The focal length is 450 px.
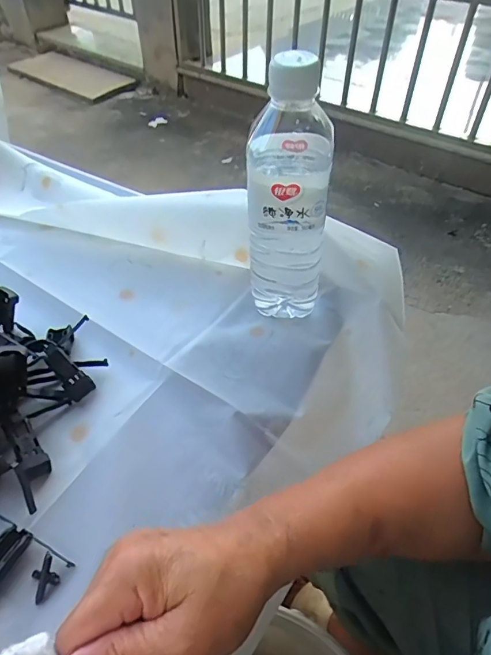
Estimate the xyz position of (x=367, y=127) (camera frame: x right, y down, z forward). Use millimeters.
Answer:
(447, -728, 1645)

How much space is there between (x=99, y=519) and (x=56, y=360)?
0.130 metres

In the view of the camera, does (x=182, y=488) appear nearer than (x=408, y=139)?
Yes

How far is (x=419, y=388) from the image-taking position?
38.71 inches

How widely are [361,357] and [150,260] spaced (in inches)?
9.10

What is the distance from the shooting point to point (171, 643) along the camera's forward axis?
19.7cm

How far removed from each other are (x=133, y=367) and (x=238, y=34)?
1895 millimetres

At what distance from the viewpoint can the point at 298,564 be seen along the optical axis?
238 millimetres

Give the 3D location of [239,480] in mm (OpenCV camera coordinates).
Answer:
(-4, 109, 322)

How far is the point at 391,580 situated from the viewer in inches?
14.48

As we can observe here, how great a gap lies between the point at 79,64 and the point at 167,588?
2728 millimetres

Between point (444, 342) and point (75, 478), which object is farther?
point (444, 342)

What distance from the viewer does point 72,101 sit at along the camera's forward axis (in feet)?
6.833

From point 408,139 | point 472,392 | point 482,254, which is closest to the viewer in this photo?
point 472,392

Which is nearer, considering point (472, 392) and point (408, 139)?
point (472, 392)

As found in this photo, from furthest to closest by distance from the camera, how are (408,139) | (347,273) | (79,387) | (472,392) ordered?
(408,139) > (472,392) > (347,273) > (79,387)

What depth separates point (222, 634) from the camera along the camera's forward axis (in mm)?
206

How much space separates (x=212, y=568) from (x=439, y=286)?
116.4 centimetres

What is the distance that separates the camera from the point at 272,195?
0.319m

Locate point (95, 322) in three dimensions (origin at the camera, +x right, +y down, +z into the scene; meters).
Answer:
(-0.137, -0.004, 0.413)

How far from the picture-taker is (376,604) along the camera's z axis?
1.258 ft

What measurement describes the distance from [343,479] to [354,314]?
165 mm

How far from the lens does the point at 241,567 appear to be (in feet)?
0.729
